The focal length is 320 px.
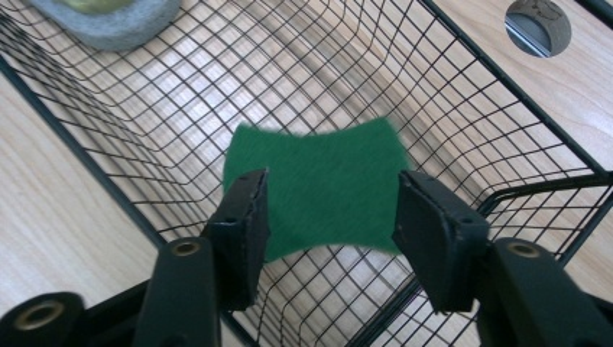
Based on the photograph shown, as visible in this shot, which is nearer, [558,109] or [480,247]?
[480,247]

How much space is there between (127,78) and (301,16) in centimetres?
12.0

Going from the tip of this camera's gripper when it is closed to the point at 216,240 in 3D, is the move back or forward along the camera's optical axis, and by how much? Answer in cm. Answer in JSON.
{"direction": "back", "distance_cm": 4.2}

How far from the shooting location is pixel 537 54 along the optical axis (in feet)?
0.76

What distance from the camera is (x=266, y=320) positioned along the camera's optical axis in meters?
0.18

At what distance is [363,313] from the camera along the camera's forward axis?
7.06 inches

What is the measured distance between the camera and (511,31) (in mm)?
235

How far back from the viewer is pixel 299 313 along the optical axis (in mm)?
177

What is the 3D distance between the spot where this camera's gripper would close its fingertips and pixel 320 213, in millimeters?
69

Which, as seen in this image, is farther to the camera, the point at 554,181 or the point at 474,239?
the point at 554,181

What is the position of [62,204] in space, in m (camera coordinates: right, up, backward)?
(-0.141, -0.018, -0.180)

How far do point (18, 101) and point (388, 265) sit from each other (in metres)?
0.24

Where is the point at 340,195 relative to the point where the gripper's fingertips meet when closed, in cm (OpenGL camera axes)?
(1.1, -0.6, -6.8)

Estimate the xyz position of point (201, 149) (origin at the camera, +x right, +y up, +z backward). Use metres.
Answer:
(-0.063, 0.014, -0.190)

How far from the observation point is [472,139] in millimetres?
203

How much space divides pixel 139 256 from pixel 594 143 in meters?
0.30

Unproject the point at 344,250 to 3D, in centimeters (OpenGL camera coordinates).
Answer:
(2.3, -4.6, -18.5)

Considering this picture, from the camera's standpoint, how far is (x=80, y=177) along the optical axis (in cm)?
18.4

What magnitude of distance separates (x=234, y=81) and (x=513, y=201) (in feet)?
0.63

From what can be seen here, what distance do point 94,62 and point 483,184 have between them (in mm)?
258

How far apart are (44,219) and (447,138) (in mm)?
247

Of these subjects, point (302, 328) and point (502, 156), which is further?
point (502, 156)

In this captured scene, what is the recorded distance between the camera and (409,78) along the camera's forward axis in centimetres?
20.8

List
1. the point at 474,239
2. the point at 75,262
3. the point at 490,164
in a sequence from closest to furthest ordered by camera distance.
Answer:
the point at 474,239 < the point at 75,262 < the point at 490,164

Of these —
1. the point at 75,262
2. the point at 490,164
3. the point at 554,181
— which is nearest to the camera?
the point at 554,181

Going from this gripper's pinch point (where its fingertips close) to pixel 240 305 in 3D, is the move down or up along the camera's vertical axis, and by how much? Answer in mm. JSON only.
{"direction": "down", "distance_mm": 25}

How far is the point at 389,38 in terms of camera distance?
21.2 centimetres
